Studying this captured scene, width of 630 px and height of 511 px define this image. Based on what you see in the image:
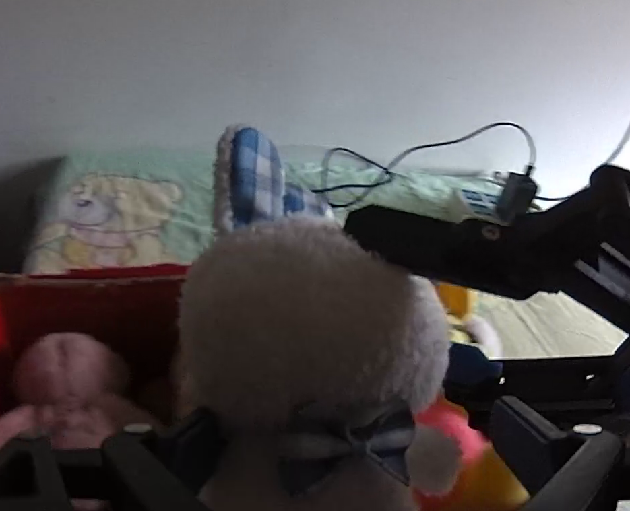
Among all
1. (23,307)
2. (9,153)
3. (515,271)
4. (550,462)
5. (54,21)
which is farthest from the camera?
(9,153)

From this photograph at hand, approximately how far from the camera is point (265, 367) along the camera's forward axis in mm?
121

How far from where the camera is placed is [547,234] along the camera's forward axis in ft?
0.37

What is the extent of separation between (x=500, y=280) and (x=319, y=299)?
45 millimetres

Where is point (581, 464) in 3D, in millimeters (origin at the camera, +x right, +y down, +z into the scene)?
(48, 38, 77)

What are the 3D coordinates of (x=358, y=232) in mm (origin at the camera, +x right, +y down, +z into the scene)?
(11, -6, 132)

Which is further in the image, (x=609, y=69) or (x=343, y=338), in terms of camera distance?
(x=609, y=69)

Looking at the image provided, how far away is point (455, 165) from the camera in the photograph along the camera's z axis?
0.84 metres

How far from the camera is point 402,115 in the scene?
0.75 m

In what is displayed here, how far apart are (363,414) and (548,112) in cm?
86.0

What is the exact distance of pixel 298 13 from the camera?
2.004 ft

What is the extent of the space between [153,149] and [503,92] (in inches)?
22.10

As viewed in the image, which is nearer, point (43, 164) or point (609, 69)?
point (43, 164)

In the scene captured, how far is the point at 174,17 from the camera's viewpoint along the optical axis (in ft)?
1.87

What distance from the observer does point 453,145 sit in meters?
0.81

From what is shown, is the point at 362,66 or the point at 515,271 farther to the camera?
the point at 362,66

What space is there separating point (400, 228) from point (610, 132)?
38.56 inches

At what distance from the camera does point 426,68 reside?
27.93 inches

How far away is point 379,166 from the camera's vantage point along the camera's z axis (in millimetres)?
796

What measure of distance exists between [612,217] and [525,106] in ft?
2.63

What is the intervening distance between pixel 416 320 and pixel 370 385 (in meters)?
0.02

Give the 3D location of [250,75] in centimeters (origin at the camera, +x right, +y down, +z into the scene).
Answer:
(-9.1, -24.5, 65.0)

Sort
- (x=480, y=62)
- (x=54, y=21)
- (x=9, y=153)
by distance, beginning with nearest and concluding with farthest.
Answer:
(x=54, y=21) < (x=9, y=153) < (x=480, y=62)
